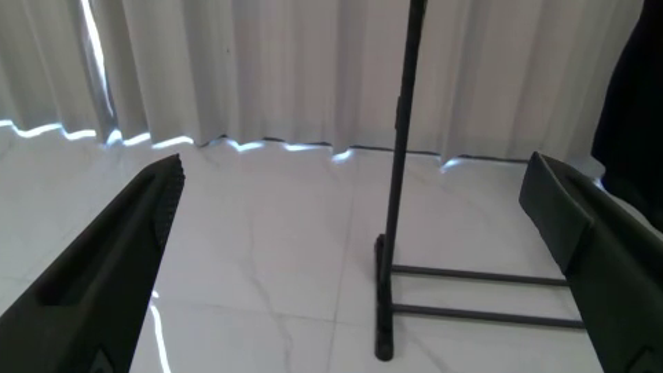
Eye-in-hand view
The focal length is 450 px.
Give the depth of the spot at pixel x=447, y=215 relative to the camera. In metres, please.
1.45
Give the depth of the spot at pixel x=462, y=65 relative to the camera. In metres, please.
1.55
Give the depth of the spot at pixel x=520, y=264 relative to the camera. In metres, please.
1.26
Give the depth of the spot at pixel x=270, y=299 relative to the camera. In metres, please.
1.11
